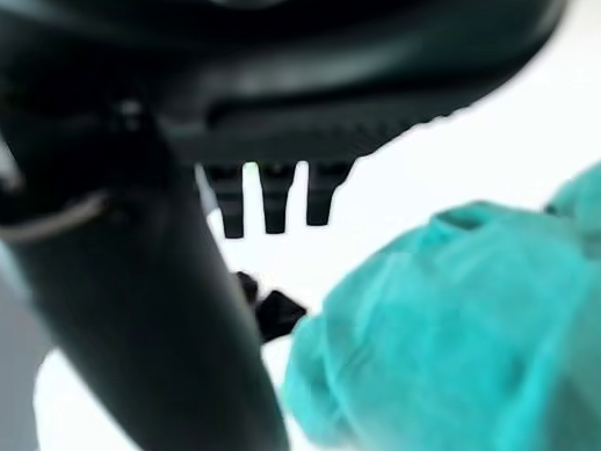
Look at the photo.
By my estimate, point x=247, y=154 is 73 mm from the camera.
By my estimate, point x=288, y=129 is 62 mm from the camera.
By my estimate, point x=506, y=366 is 118 mm from the camera.
By my estimate, point x=526, y=399 is 107 mm from the camera.
By my estimate, point x=8, y=180 is 49 mm from the camera.
By my estimate, point x=219, y=147 is 67 mm from the camera.
From where the picture was taken, point x=146, y=31 is about 43 mm away.
The distance of point x=506, y=366 from point x=526, y=399 is about 12 mm.
